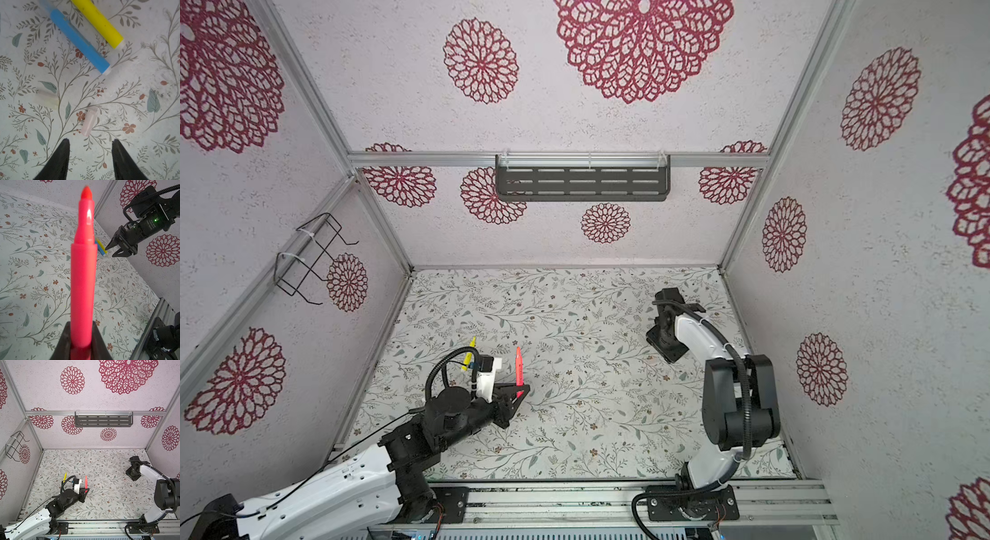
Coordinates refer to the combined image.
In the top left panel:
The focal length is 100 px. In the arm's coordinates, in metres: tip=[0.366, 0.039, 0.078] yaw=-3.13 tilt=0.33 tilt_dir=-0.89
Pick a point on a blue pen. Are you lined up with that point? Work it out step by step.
Blue pen: at (80, 42)
Spot straight below the gripper: (98, 114)
Error right in the picture ≈ -0.021 m
Error up in the picture ≈ 0.094 m
Picture right, in the arm's axes = (cos(yaw), sin(yaw)) = (cos(-3.13), sin(-3.13)) = (-1.000, -0.012)
Picture up, in the arm's axes = (-sin(yaw), cos(yaw)) = (0.012, -1.000)
Move = error right × picture right + error up × picture up = -0.021 × (-1.000, -0.012) + 0.094 × (0.012, -1.000) = (0.022, -0.094) m
Goal = tip + move = (0.366, 0.039) + (0.022, -0.094) = (0.388, -0.055) m
Distance to move = √(0.022² + (-0.094)²) = 0.097 m
Lined up (within 0.02 m)? 0.097 ≥ 0.02, so no
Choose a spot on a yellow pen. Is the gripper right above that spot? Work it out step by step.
Yellow pen: at (99, 23)
Spot straight below the gripper: (98, 114)
Error right in the picture ≈ 0.001 m
Error up in the picture ≈ 0.112 m
Picture right, in the arm's axes = (cos(yaw), sin(yaw)) = (cos(-3.13), sin(-3.13)) = (-1.000, -0.012)
Picture up, in the arm's axes = (-sin(yaw), cos(yaw)) = (0.012, -1.000)
Move = error right × picture right + error up × picture up = 0.001 × (-1.000, -0.012) + 0.112 × (0.012, -1.000) = (0.000, -0.112) m
Goal = tip + move = (0.366, 0.039) + (0.000, -0.112) = (0.366, -0.073) m
Distance to move = √(0.000² + (-0.112)²) = 0.112 m
Lined up (within 0.02 m)? 0.112 ≥ 0.02, so no
